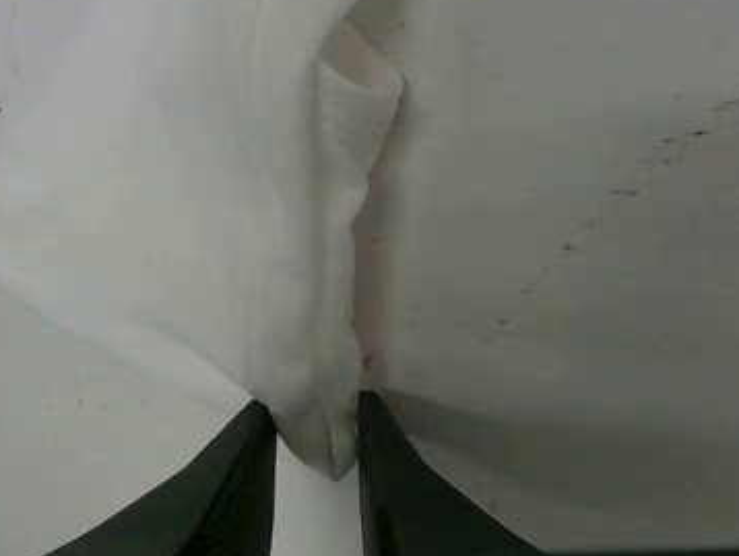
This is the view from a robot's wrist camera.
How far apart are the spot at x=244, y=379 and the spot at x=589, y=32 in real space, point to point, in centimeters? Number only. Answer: 9.1
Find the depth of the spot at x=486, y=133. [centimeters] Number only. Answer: 12.6
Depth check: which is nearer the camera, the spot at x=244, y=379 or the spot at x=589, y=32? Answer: spot at x=589, y=32
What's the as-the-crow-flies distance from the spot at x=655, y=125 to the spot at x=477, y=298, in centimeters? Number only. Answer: 3.9
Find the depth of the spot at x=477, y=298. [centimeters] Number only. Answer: 13.3
